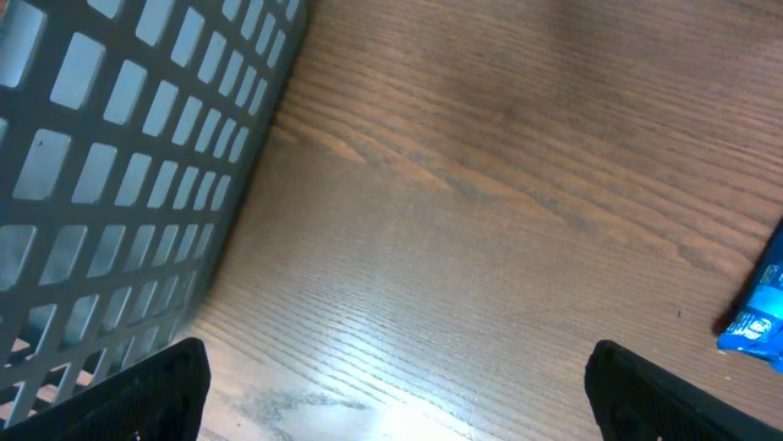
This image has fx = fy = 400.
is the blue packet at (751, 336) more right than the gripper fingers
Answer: yep
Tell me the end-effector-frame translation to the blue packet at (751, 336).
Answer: right by 242 mm, down by 114 mm and forward by 134 mm
